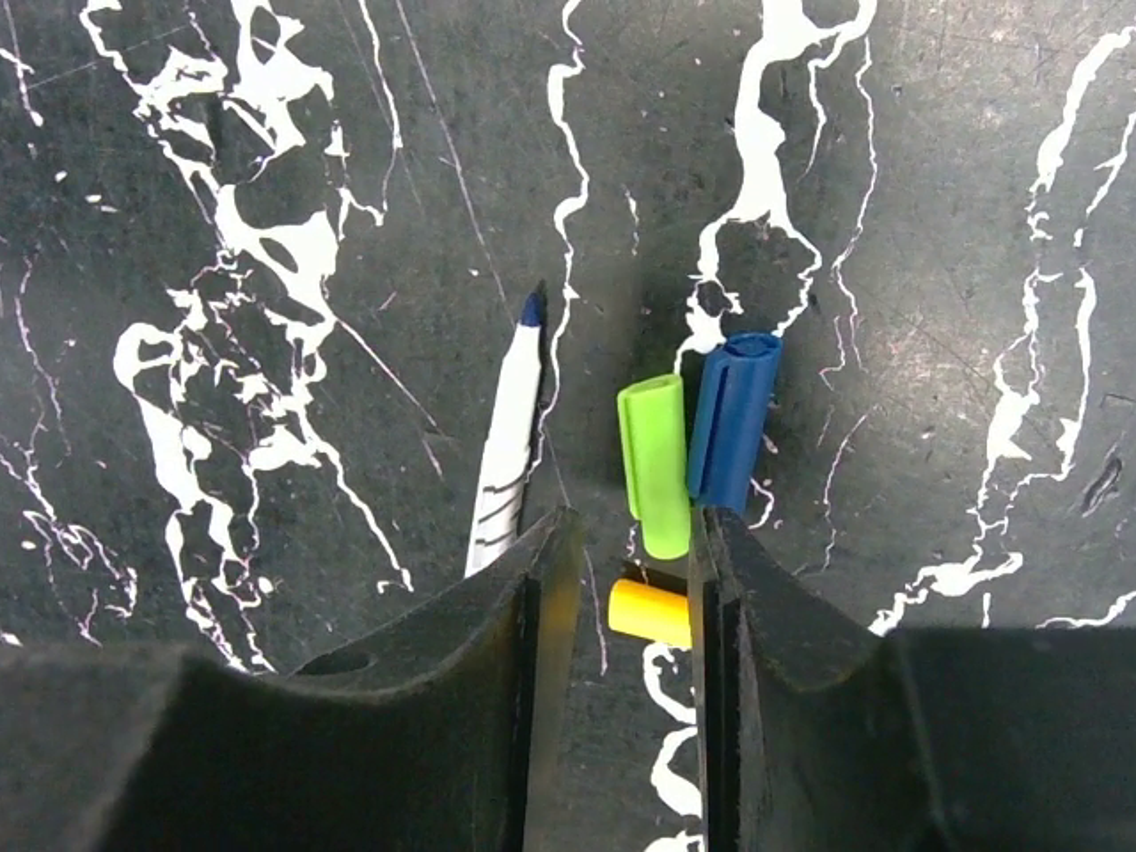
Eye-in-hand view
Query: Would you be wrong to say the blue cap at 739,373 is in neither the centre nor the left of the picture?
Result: No
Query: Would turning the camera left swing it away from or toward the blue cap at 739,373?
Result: Away from
